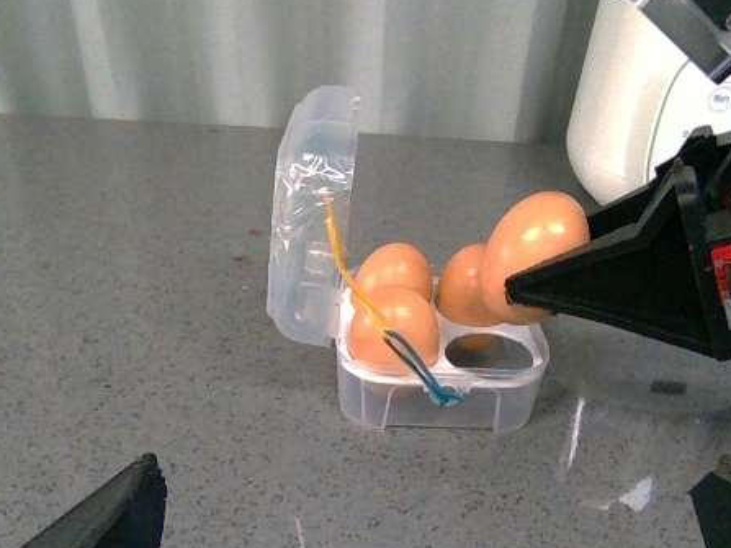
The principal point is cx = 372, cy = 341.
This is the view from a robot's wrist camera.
Operator: Work out the vector from the gripper's fingertips to the smooth orange-brown egg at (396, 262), giving x, y, z in millimetres along the camera axes x right, y down, z forward.
Robot: (3, -61, 221)
